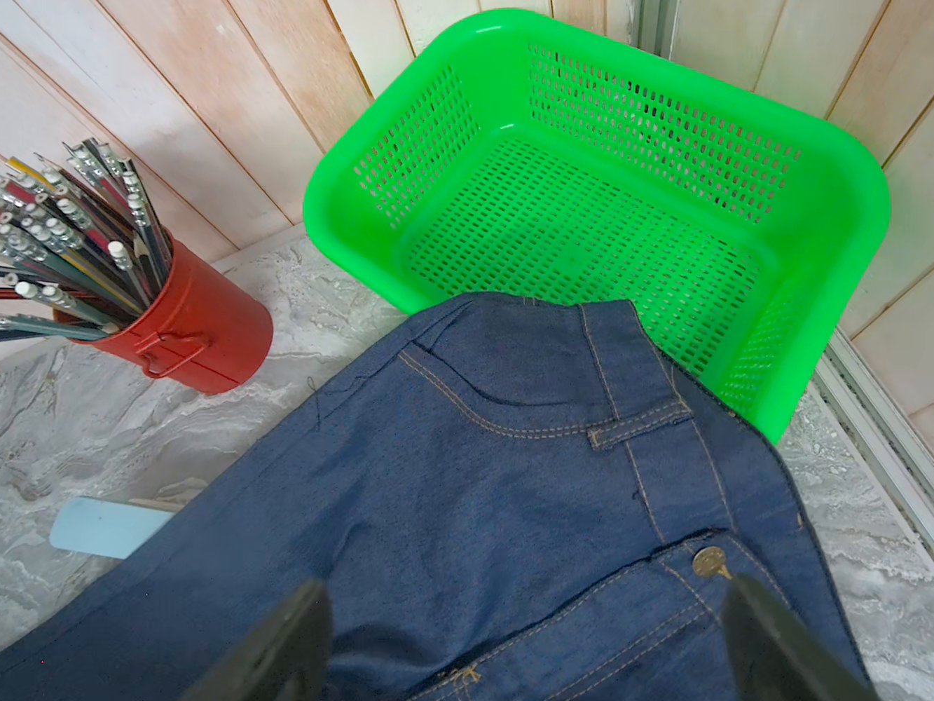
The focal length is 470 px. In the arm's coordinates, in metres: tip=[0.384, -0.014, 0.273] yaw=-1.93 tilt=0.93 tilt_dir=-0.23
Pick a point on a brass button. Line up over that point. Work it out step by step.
Brass button: at (709, 561)
Going straight down, the gripper lands at: (591, 590)
Gap right in the image ≈ 0.067 m
Gap up in the image ≈ 0.015 m
Image right, in the arm's axes = (cos(yaw), sin(yaw)) = (cos(-1.93), sin(-1.93)) = (-0.352, -0.936)
Image up, in the arm's axes = (-sin(yaw), cos(yaw)) = (0.936, -0.352)
Move = gap right × image right + gap up × image up = 0.067 × (-0.352, -0.936) + 0.015 × (0.936, -0.352) = (-0.010, -0.068) m
Target = tip + move = (0.384, -0.014) + (-0.010, -0.068) = (0.374, -0.082) m
Distance to move = √((-0.010)² + (-0.068)²) = 0.069 m
Lined up already (within 0.02 m)? 0.069 ≥ 0.02, so no
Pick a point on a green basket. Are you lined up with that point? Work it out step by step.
Green basket: at (853, 214)
Going straight down, the gripper lands at: (591, 590)
Gap right in the image ≈ 0.181 m
Gap up in the image ≈ 0.207 m
Image right, in the arm's axes = (cos(yaw), sin(yaw)) = (cos(-1.93), sin(-1.93)) = (-0.352, -0.936)
Image up, in the arm's axes = (-sin(yaw), cos(yaw)) = (0.936, -0.352)
Move = gap right × image right + gap up × image up = 0.181 × (-0.352, -0.936) + 0.207 × (0.936, -0.352) = (0.130, -0.242) m
Target = tip + move = (0.384, -0.014) + (0.130, -0.242) = (0.514, -0.256) m
Distance to move = √(0.130² + (-0.242)²) = 0.275 m
Lined up (within 0.02 m)? 0.275 ≥ 0.02, so no
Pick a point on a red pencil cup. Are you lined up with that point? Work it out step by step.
Red pencil cup: at (204, 336)
Going straight down, the gripper lands at: (591, 590)
Gap right in the image ≈ -0.297 m
Gap up in the image ≈ 0.164 m
Image right, in the arm's axes = (cos(yaw), sin(yaw)) = (cos(-1.93), sin(-1.93)) = (-0.352, -0.936)
Image up, in the arm's axes = (-sin(yaw), cos(yaw)) = (0.936, -0.352)
Move = gap right × image right + gap up × image up = -0.297 × (-0.352, -0.936) + 0.164 × (0.936, -0.352) = (0.258, 0.220) m
Target = tip + move = (0.384, -0.014) + (0.258, 0.220) = (0.642, 0.206) m
Distance to move = √(0.258² + 0.220²) = 0.339 m
Lined up (within 0.02 m)? 0.339 ≥ 0.02, so no
